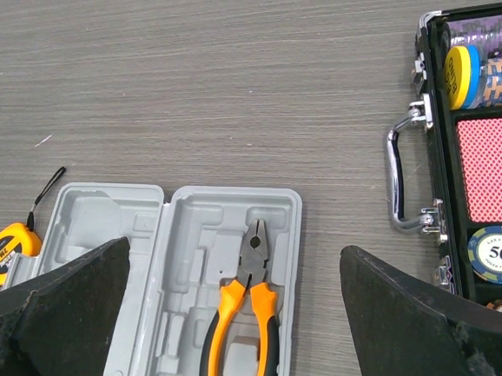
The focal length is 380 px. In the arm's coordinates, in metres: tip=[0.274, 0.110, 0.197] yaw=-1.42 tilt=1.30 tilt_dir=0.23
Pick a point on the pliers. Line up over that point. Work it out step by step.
Pliers: at (249, 281)
Spot straight below the gripper: (290, 310)
Gap right in the picture ≈ -0.034 m
Gap up in the picture ≈ 0.025 m
Picture right, in the arm's axes = (cos(yaw), sin(yaw)) = (cos(-1.42), sin(-1.42)) = (0.150, -0.989)
Picture up, in the arm's axes = (-sin(yaw), cos(yaw)) = (0.989, 0.150)
Move = gap right × picture right + gap up × picture up = -0.034 × (0.150, -0.989) + 0.025 × (0.989, 0.150) = (0.020, 0.037) m
Goal = tip + move = (0.274, 0.110) + (0.020, 0.037) = (0.294, 0.147) m
Distance to move = √(0.020² + 0.037²) = 0.042 m
Lined up before the move (within 0.02 m)? 0.042 ≥ 0.02, so no
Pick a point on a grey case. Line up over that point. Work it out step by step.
Grey case: at (185, 232)
Spot straight below the gripper: (290, 310)
Gap right in the picture ≈ -0.095 m
Gap up in the picture ≈ 0.075 m
Picture right, in the arm's axes = (cos(yaw), sin(yaw)) = (cos(-1.42), sin(-1.42)) = (0.150, -0.989)
Picture up, in the arm's axes = (-sin(yaw), cos(yaw)) = (0.989, 0.150)
Move = gap right × picture right + gap up × picture up = -0.095 × (0.150, -0.989) + 0.075 × (0.989, 0.150) = (0.060, 0.105) m
Goal = tip + move = (0.274, 0.110) + (0.060, 0.105) = (0.334, 0.215) m
Distance to move = √(0.060² + 0.105²) = 0.121 m
Lined up before the move (within 0.02 m)? 0.121 ≥ 0.02, so no
